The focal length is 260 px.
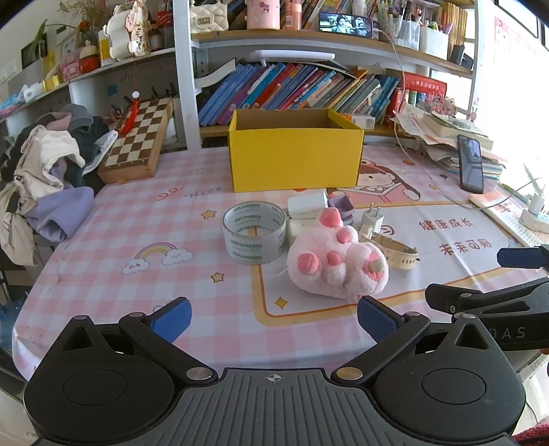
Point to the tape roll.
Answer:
(254, 232)

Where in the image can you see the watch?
[395, 249]

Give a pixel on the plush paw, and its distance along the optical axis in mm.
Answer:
(338,264), 239 mm

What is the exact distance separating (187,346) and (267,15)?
2.290 ft

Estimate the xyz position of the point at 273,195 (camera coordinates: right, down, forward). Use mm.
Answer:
(-3, -74, 456)

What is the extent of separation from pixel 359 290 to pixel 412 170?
476 mm

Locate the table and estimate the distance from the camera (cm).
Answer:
[103,240], 35.7 cm

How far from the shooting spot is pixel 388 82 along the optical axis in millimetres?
671

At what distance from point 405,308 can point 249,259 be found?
197 millimetres

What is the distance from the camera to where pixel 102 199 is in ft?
1.522

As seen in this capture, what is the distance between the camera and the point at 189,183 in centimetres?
50.1

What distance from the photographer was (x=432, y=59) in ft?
1.767

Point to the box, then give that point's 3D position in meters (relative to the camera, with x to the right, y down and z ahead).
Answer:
[295, 161], at (0.035, -0.131, 0.435)

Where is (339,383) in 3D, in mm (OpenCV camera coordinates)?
(16, 37, 56)

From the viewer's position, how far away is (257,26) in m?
0.482

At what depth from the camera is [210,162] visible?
58.3 centimetres

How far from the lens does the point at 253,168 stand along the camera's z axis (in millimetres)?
436

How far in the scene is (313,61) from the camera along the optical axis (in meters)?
0.597

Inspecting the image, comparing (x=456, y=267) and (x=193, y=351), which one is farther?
(x=456, y=267)

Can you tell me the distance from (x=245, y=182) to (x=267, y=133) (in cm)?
9.9

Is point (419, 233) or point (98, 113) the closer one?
point (419, 233)

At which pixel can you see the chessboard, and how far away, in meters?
[141,141], 0.531 meters

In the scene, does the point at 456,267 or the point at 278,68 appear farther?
the point at 278,68
